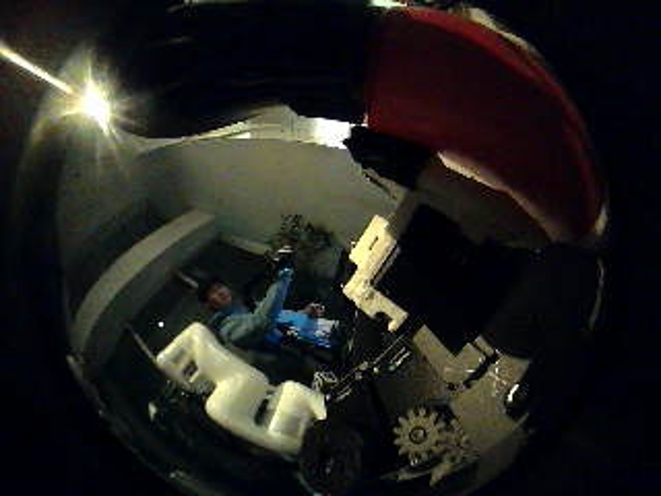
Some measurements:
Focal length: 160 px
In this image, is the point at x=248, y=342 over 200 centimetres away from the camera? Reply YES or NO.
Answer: NO.
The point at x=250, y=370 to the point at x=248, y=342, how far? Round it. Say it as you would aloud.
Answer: Fifty centimetres.
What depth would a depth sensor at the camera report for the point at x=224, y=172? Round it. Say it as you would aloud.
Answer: One hundred eighty-eight centimetres.
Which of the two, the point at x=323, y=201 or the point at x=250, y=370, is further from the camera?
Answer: The point at x=323, y=201.
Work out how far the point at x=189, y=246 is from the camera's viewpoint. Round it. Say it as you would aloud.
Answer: Two hundred seventeen centimetres.
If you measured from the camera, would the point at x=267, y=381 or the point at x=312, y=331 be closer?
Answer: The point at x=267, y=381.
